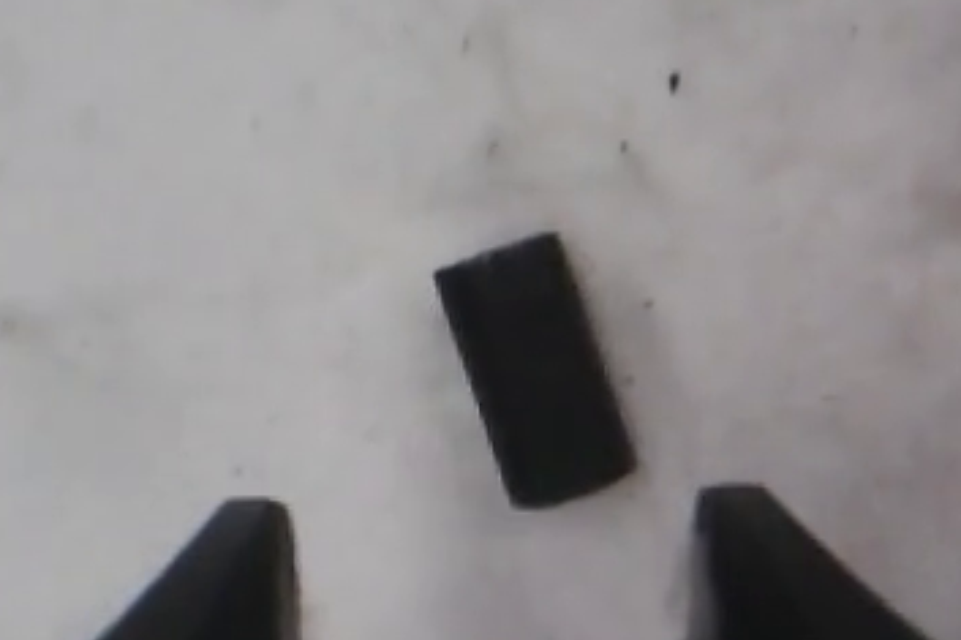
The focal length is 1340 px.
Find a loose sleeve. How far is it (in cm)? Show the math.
Location: (537, 363)
Edge pixels: (494, 249), (579, 496)
Span in the image = √((579 − 494)² + (496 − 249)²) = 261 px
Physical span ≈ 3.3 cm
Distance = focal length × physical span / span in the image = 1340 × 3.3 / 261 = 16.9 cm
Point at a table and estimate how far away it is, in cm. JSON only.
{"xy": [1, 31], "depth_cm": 19.5}
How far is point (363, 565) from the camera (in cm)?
18.9
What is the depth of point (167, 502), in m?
0.192
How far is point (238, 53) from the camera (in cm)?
19.1
